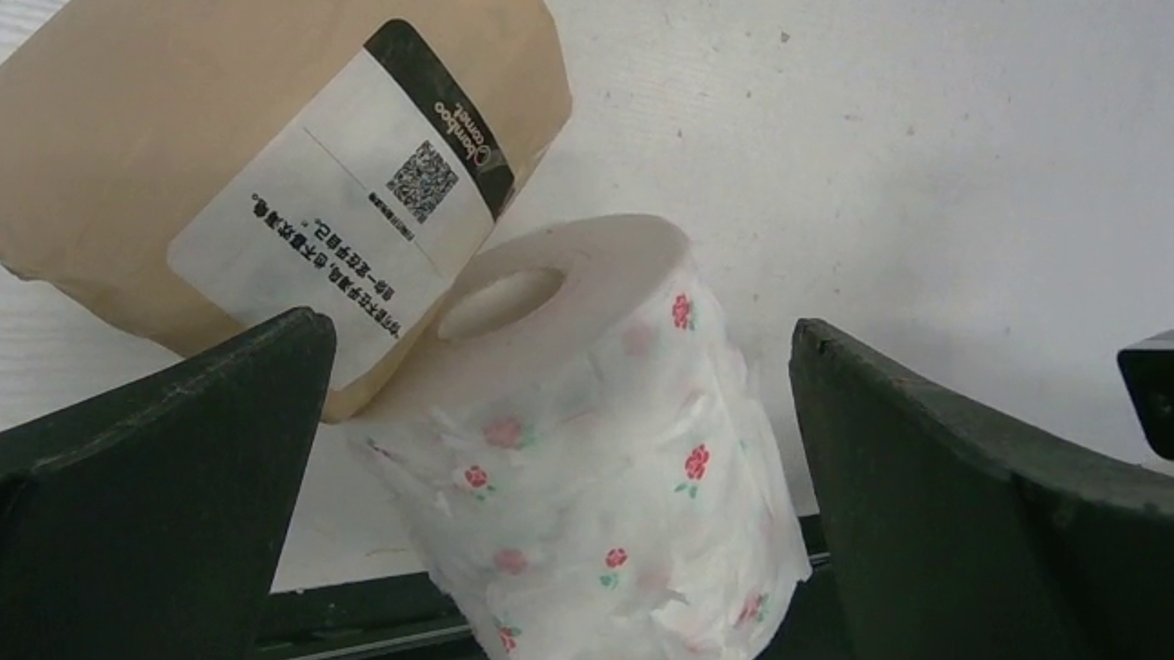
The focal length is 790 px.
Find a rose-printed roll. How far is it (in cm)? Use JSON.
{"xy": [564, 439], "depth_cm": 19.1}
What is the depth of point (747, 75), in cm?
33.6
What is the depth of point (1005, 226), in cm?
43.6
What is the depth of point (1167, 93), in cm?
50.5
